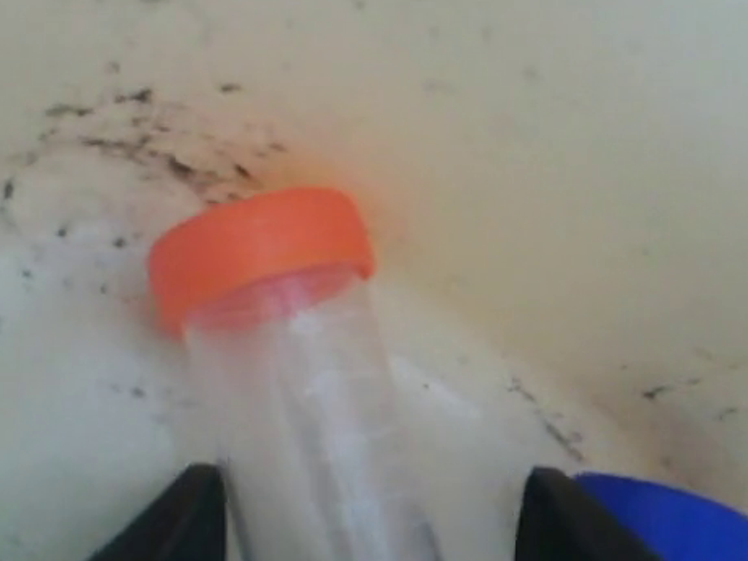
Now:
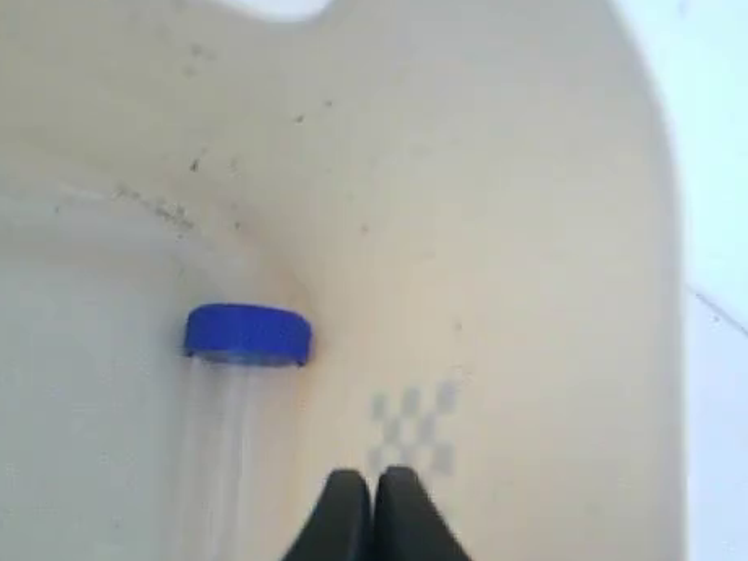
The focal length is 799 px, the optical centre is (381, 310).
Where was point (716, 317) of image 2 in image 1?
out of view
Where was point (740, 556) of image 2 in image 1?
out of view
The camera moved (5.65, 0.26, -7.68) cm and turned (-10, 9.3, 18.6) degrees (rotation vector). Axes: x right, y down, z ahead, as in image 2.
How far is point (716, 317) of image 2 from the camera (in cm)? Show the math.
Match in image 1: out of view, so can't triangulate
Depth by eye ~ 32.9 cm
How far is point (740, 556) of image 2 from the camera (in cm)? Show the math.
Match in image 1: out of view, so can't triangulate
Depth by eye ~ 31.3 cm
